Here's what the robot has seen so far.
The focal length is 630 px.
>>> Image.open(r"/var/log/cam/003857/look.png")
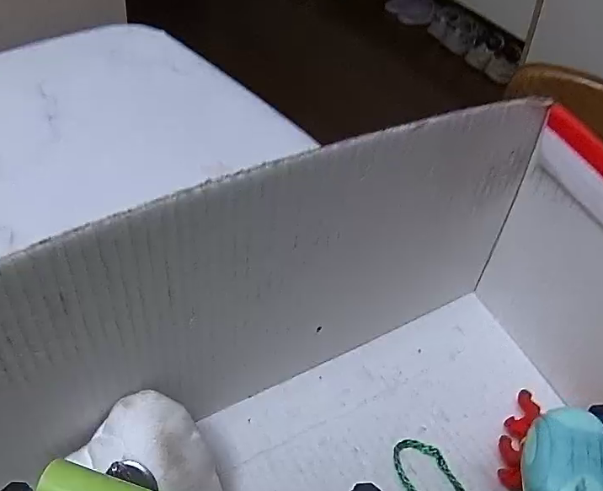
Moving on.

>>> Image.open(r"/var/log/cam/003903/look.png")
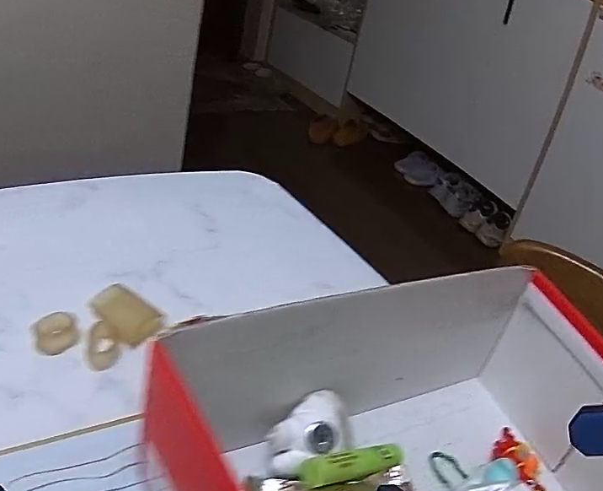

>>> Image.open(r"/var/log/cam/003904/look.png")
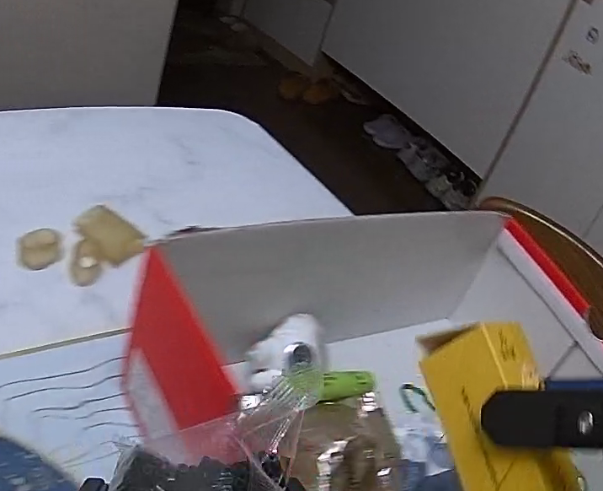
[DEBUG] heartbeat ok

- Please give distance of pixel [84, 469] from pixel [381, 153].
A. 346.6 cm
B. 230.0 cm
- B
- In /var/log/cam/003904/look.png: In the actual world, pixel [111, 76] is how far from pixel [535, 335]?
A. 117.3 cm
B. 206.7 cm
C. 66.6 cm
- A
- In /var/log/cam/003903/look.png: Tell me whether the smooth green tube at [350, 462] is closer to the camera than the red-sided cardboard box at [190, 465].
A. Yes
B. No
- B
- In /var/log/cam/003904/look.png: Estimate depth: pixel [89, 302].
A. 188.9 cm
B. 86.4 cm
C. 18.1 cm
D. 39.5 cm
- D
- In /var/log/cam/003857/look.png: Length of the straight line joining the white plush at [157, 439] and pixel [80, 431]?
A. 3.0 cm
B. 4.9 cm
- A
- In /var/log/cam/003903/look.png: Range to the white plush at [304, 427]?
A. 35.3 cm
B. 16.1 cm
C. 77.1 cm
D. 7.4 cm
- A
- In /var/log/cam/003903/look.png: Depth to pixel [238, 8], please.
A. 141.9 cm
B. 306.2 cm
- B
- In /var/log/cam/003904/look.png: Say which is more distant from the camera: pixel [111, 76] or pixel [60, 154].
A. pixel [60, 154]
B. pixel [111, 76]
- B
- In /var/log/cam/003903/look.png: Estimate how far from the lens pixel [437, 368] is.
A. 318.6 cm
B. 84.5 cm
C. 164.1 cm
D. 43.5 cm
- D
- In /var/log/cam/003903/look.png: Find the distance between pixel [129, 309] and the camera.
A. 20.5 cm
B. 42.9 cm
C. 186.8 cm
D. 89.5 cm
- B
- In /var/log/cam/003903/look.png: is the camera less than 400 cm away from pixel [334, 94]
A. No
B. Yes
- B
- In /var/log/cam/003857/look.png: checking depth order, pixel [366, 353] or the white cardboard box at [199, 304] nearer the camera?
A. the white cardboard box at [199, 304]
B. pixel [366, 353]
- A
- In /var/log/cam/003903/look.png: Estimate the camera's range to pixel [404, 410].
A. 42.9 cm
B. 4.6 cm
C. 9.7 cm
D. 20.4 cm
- A
